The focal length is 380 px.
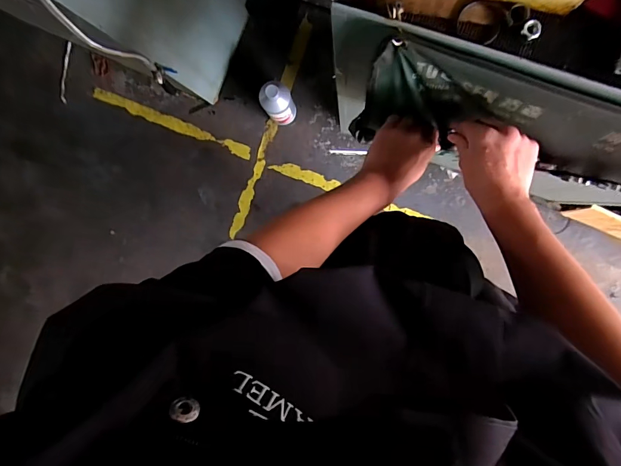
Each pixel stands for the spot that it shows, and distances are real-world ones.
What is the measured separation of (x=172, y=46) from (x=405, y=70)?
70.6cm

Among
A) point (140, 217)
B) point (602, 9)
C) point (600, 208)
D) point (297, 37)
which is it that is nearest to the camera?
point (602, 9)

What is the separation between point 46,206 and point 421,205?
5.013 feet

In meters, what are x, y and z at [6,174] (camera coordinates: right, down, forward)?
(-1.203, -0.231, 1.509)

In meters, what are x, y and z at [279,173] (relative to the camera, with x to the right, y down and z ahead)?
(-0.114, -0.221, 1.416)

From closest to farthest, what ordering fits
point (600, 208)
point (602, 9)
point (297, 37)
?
point (602, 9), point (600, 208), point (297, 37)

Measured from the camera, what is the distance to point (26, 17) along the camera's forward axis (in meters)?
1.29

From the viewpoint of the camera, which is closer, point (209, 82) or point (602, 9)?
point (602, 9)

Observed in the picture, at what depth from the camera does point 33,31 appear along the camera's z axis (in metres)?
1.38

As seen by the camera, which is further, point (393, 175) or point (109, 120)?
point (109, 120)

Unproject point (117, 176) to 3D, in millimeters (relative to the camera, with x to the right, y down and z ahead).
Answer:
(-710, -208, 1404)

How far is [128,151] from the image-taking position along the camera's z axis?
4.594 ft

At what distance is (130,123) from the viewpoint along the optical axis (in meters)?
1.39

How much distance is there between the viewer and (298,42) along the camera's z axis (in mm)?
1306

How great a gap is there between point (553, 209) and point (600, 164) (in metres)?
0.94

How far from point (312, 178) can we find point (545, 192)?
2.487 feet

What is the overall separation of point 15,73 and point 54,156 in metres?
0.32

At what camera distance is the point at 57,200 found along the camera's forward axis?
5.254ft

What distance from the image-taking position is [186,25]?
943 mm

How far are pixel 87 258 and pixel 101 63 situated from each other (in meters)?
0.81

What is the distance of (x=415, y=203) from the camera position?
1.41 meters

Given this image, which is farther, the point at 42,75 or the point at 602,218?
the point at 42,75

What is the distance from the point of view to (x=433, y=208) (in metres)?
1.39
